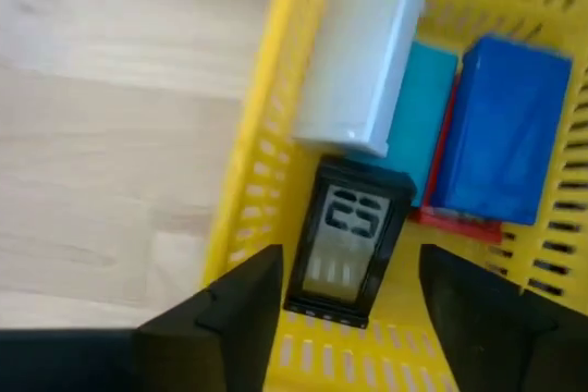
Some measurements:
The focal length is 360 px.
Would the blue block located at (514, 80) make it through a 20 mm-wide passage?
Nope.

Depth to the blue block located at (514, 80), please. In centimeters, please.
~12.3 cm.

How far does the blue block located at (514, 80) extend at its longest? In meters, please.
~0.060 m.

